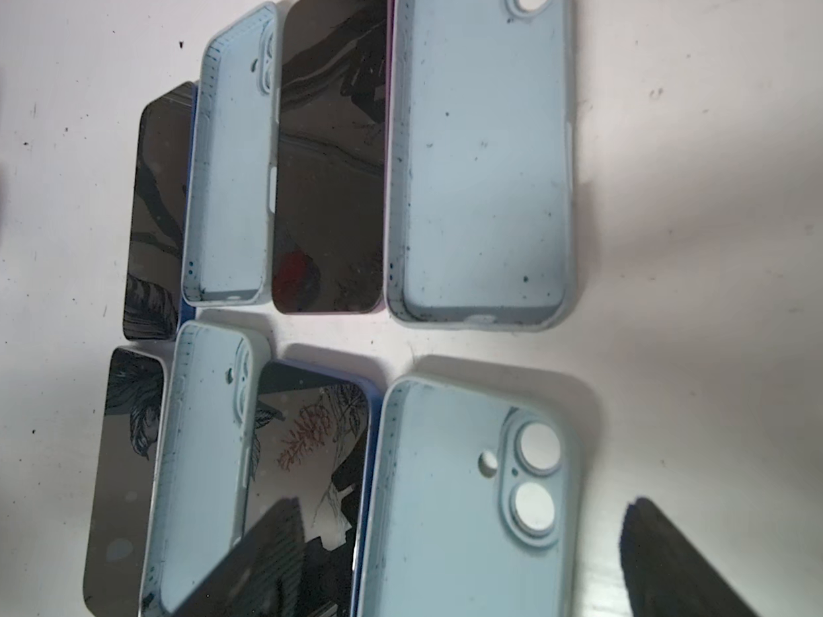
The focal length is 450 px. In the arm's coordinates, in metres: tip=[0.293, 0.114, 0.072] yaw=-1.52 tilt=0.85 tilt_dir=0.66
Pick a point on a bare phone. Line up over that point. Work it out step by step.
Bare phone: at (313, 425)
Where the gripper would land: (556, 467)
Error right in the image ≈ -0.105 m
Error up in the image ≈ 0.005 m
Image right, in the arm's axes = (cos(yaw), sin(yaw)) = (cos(-1.52), sin(-1.52)) = (0.051, -0.999)
Image up, in the arm's axes = (-sin(yaw), cos(yaw)) = (0.999, 0.051)
Move = error right × image right + error up × image up = -0.105 × (0.051, -0.999) + 0.005 × (0.999, 0.051) = (0.000, 0.105) m
Target = tip + move = (0.293, 0.114) + (0.000, 0.105) = (0.293, 0.219) m
Distance to move = √(0.000² + 0.105²) = 0.105 m
Lined up already (within 0.02 m)? 0.105 ≥ 0.02, so no
